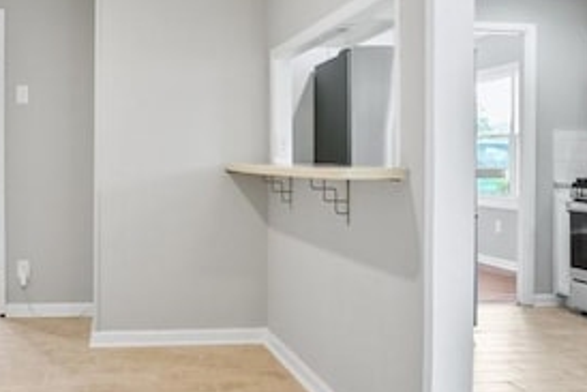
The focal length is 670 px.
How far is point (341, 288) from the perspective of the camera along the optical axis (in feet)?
9.68

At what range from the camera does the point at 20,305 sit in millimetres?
4414

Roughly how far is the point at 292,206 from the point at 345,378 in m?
1.00

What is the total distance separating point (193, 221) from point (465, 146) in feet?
6.96

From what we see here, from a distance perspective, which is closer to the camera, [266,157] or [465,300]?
[465,300]

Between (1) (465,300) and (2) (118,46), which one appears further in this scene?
(2) (118,46)

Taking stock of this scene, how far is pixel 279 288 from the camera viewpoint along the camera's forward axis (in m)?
3.86

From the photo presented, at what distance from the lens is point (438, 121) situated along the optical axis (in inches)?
84.1

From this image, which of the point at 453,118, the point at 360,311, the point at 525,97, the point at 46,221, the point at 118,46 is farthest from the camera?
the point at 525,97

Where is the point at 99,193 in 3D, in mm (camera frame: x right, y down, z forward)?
(-1127, -10, 3782)

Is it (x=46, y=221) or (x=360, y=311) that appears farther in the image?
(x=46, y=221)

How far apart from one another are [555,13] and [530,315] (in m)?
2.27

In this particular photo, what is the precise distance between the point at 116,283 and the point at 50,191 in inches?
40.4

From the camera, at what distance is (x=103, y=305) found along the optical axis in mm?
3825

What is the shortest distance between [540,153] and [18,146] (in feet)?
12.7

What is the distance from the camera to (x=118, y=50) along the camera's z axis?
3.75 meters

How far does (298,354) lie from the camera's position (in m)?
3.51

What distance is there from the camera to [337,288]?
3.00 metres

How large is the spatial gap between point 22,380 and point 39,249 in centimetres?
145

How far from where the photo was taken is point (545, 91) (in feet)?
18.1

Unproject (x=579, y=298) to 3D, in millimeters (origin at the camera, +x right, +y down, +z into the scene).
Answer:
(1940, 696, 5285)

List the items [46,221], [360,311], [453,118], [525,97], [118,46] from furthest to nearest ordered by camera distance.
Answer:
[525,97] → [46,221] → [118,46] → [360,311] → [453,118]

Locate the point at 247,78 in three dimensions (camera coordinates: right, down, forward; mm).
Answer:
(-287, -705, 3995)
